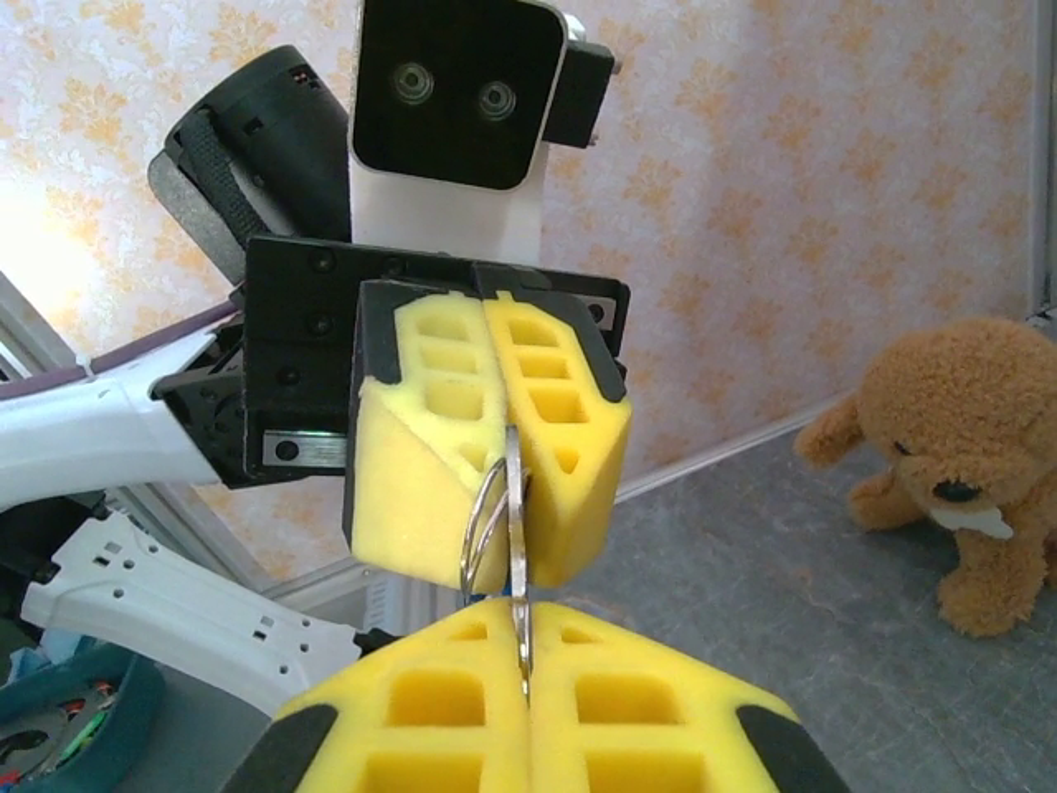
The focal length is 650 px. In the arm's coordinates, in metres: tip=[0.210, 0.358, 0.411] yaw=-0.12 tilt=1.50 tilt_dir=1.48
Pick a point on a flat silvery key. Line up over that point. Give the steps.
Flat silvery key: at (516, 526)
Going straight down, the gripper lands at: (537, 634)
Error right in the picture: about 0.001 m
Error up in the picture: about 0.009 m
Picture right, in the arm's axes = (cos(yaw), sin(yaw)) = (cos(-0.12), sin(-0.12)) = (0.993, -0.120)
Picture up, in the arm's axes = (-sin(yaw), cos(yaw)) = (0.120, 0.993)
Move = error right * picture right + error up * picture up = 0.001 * (0.993, -0.120) + 0.009 * (0.120, 0.993) = (0.002, 0.009) m
Target = tip + move = (0.210, 0.358) + (0.002, 0.009) = (0.212, 0.367) m
Distance to move = sqrt(0.002^2 + 0.009^2) = 0.009 m
Lined up before moving (within 0.02 m)? 0.009 < 0.02, so yes
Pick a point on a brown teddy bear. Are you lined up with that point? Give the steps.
Brown teddy bear: at (953, 473)
Going straight down, the gripper lands at: (537, 634)
Error right in the picture: about 0.173 m
Error up in the picture: about 0.234 m
Picture right, in the arm's axes = (cos(yaw), sin(yaw)) = (cos(-0.12), sin(-0.12)) = (0.993, -0.120)
Picture up, in the arm's axes = (-sin(yaw), cos(yaw)) = (0.120, 0.993)
Move = error right * picture right + error up * picture up = 0.173 * (0.993, -0.120) + 0.234 * (0.120, 0.993) = (0.200, 0.212) m
Target = tip + move = (0.210, 0.358) + (0.200, 0.212) = (0.410, 0.570) m
Distance to move = sqrt(0.200^2 + 0.212^2) = 0.291 m
Lined up (within 0.02 m)? 0.291 >= 0.02, so no
